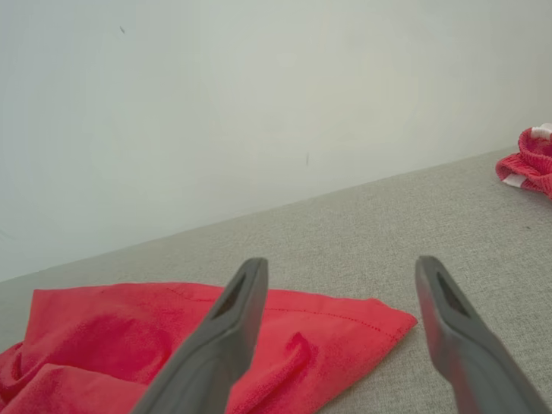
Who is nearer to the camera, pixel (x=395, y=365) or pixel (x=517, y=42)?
When pixel (x=395, y=365) and pixel (x=517, y=42) are compared by distance to the camera, the closer is pixel (x=395, y=365).
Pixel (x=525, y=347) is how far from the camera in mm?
Measured from the camera, pixel (x=525, y=347) is 164 mm away.
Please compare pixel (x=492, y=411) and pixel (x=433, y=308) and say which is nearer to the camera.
Of pixel (x=492, y=411) and pixel (x=433, y=308), the shallower in depth is pixel (x=492, y=411).
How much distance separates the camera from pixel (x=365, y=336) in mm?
The image puts pixel (x=365, y=336) at a depth of 192 mm.
